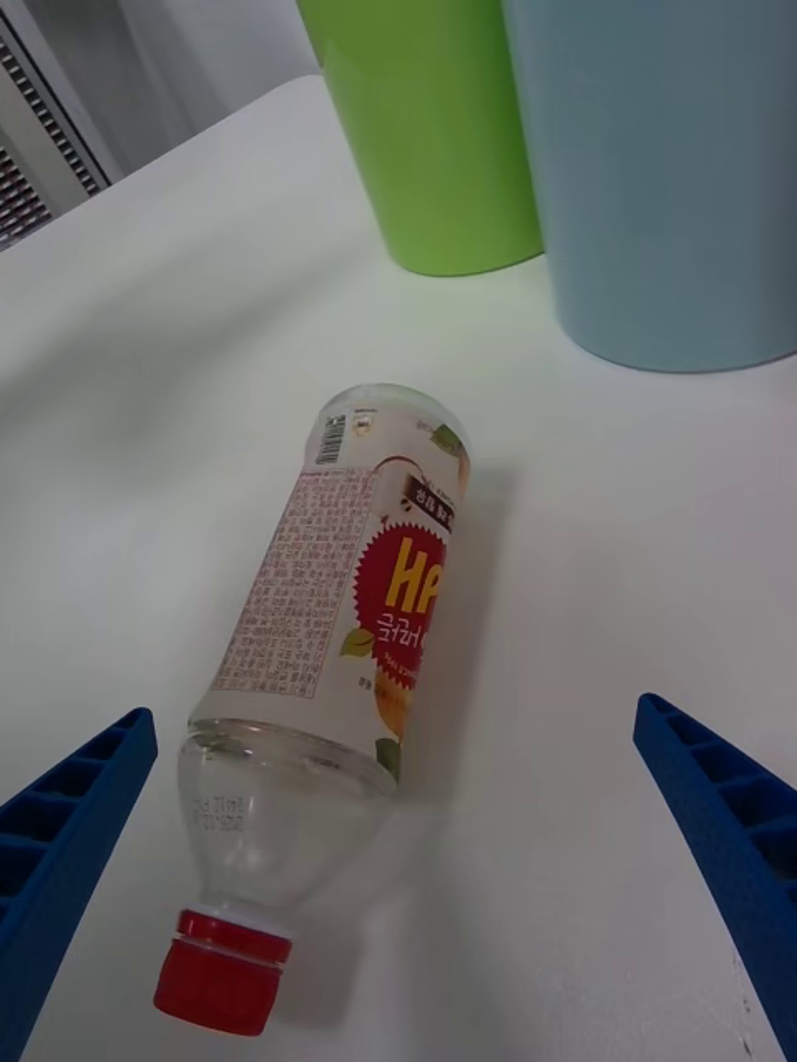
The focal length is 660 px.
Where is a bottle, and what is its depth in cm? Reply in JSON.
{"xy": [299, 739], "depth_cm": 18.0}
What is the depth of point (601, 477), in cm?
27.9
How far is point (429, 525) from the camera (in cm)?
23.4
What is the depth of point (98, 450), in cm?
42.3
